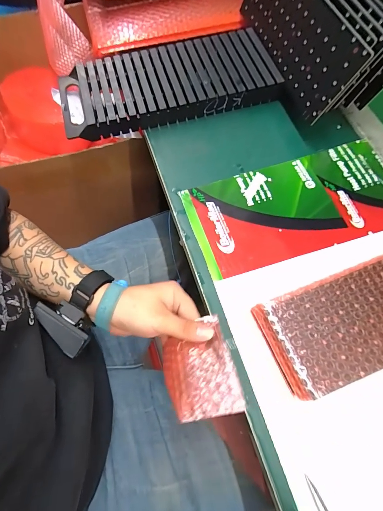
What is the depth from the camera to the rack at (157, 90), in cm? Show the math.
Opposite edges: (61, 107), (273, 60)
True size across the view ≈ 34.9 cm
Apparent size = √((273 − 61)² + (107 − 60)²) = 217 px
Focal length ≈ 270 px
Depth = focal length × true size / apparent size = 270 × 34.9 / 217 = 43.4 cm
